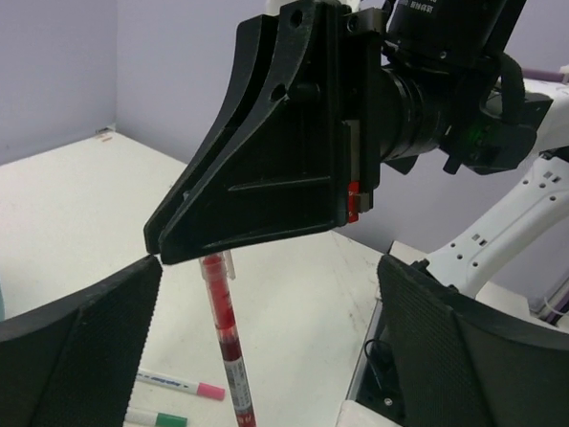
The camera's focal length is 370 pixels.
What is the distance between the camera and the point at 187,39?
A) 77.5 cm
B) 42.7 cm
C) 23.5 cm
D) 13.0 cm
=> A) 77.5 cm
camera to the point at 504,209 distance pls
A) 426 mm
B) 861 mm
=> A) 426 mm
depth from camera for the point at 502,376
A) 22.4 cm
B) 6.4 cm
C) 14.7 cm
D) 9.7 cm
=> B) 6.4 cm
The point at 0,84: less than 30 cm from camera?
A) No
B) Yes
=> A) No
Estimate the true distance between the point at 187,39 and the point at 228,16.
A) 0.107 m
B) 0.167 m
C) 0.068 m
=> A) 0.107 m
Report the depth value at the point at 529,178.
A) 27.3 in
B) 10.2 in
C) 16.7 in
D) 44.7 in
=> C) 16.7 in
